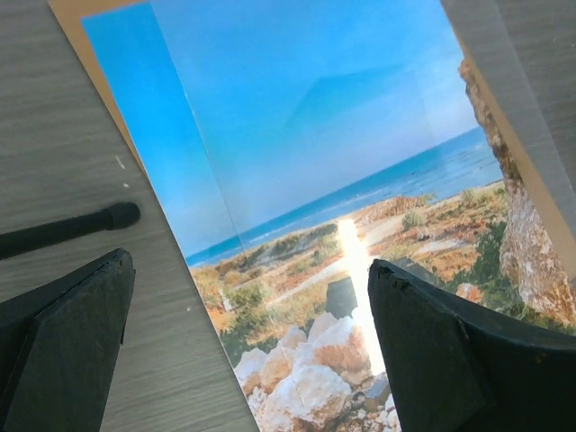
**Question:** In the direction the gripper is pointing, how far off is the brown backing board at pixel <70, 18>, in cm? Number only.
**Answer:** 22.0

**Question:** Before grasping the brown backing board at pixel <70, 18>, should you move the gripper right?
**Answer:** No

